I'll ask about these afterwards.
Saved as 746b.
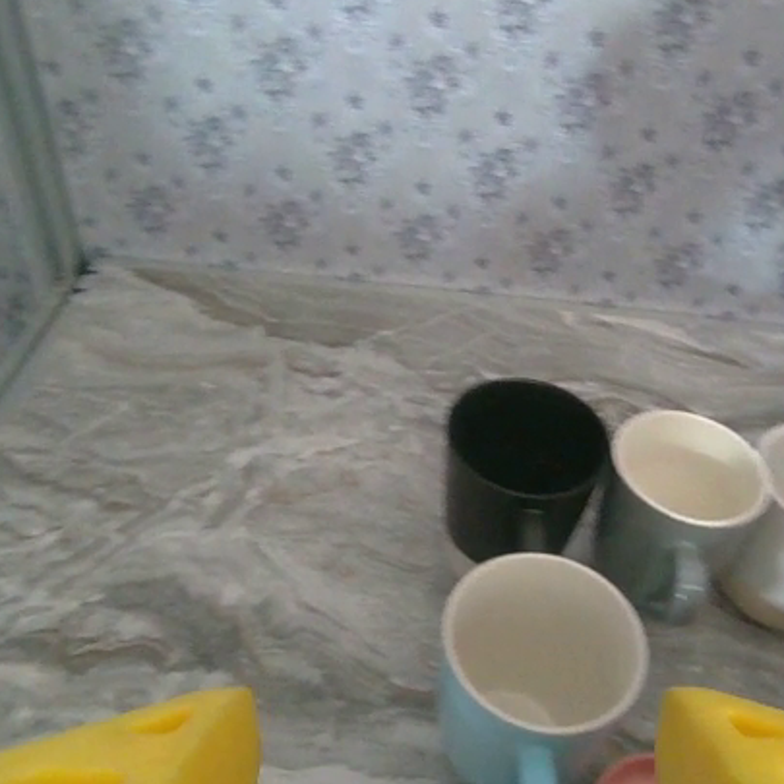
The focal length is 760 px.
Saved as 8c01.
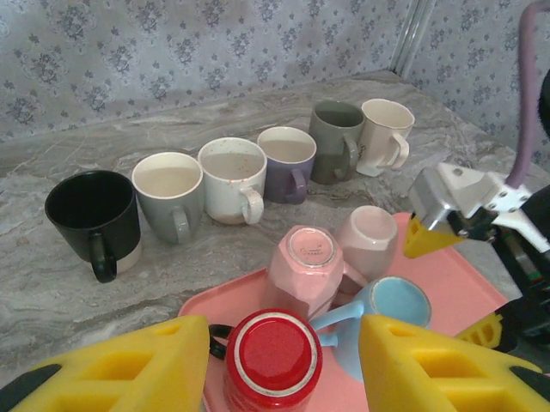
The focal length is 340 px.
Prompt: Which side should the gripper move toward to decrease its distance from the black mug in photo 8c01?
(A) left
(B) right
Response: A

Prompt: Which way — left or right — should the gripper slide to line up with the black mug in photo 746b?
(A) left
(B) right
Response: B

